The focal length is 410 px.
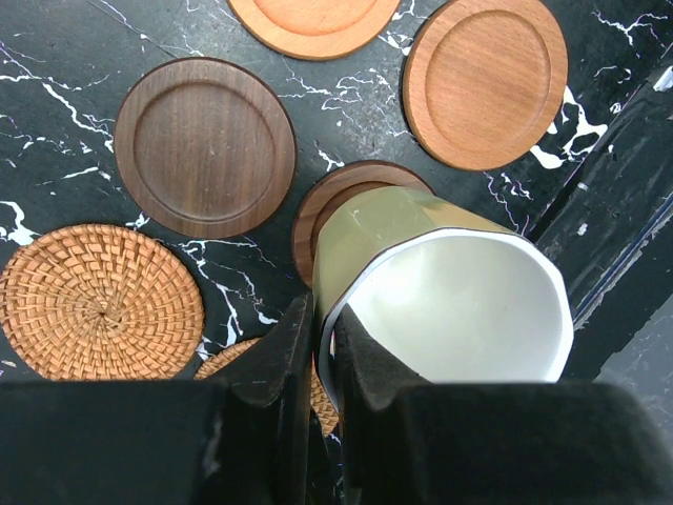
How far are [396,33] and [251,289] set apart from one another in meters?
0.16

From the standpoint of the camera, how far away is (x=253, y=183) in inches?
8.45

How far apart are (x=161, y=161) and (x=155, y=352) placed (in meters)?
0.11

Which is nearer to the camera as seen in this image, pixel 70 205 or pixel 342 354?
pixel 342 354

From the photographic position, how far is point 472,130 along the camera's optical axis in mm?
223

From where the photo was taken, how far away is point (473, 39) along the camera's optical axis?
0.21 metres

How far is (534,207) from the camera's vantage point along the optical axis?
0.25 meters

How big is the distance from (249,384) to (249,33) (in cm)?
18.0

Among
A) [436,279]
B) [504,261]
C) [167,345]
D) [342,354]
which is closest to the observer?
[342,354]

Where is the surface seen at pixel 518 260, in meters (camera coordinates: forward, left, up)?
(0.134, -0.062, -0.002)

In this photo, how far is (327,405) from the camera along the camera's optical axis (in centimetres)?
27.1

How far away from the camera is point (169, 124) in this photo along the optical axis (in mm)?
199

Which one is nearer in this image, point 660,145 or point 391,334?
point 391,334

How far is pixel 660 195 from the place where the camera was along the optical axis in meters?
0.26

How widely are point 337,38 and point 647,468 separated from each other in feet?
0.67

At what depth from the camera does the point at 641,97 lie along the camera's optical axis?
238mm

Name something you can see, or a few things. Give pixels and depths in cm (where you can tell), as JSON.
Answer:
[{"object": "dark brown wooden coaster", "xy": [342, 195]}, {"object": "pale yellow-green ceramic mug", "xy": [463, 305], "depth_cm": 17.2}]

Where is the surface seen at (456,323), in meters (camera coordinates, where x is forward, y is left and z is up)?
(0.172, -0.054, -0.029)
